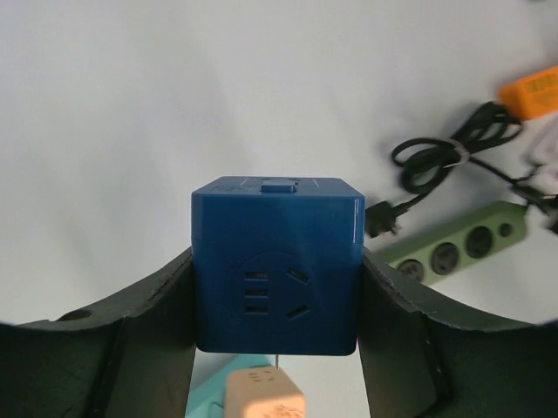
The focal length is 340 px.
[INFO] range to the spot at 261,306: 0.13 m
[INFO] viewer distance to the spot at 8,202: 0.32 m
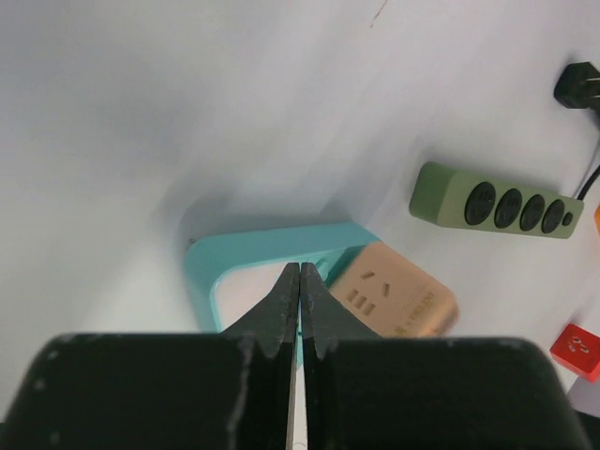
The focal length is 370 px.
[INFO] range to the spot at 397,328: 0.19 m
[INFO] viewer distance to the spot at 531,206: 0.33 m
